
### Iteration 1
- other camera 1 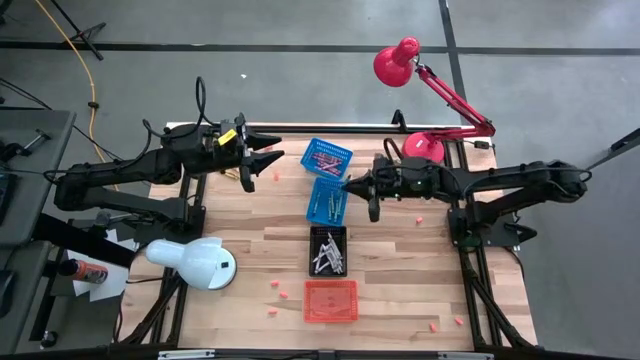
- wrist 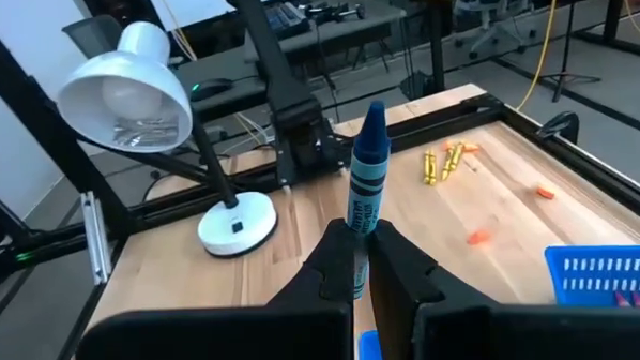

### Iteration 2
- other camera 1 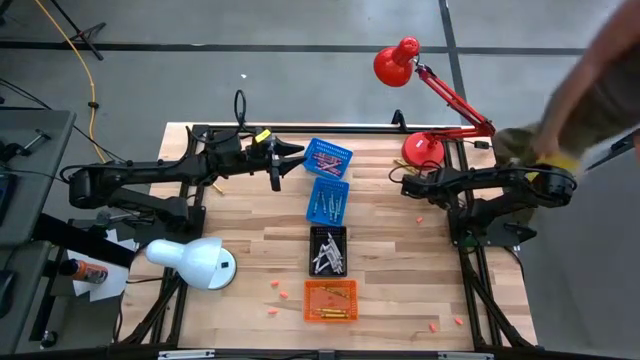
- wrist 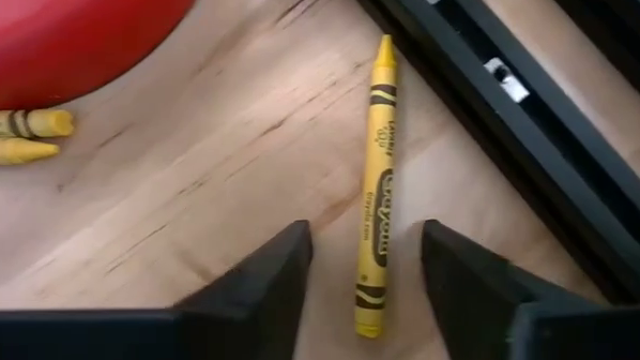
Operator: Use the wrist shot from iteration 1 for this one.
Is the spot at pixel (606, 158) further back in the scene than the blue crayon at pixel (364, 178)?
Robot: Yes
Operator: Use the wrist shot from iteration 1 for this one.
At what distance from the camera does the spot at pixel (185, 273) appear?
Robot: Approx. 52.8 cm
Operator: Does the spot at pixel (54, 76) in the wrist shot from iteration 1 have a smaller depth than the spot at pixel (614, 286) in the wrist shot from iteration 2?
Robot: No
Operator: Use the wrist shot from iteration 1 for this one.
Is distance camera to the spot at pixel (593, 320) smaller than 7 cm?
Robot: Yes
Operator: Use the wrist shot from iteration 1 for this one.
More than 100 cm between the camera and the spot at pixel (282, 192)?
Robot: No
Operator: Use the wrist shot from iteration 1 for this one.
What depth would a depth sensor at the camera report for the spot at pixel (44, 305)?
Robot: Approx. 177.3 cm
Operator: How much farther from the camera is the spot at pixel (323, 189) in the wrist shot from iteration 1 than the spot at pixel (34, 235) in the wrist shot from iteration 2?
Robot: 49.7 cm
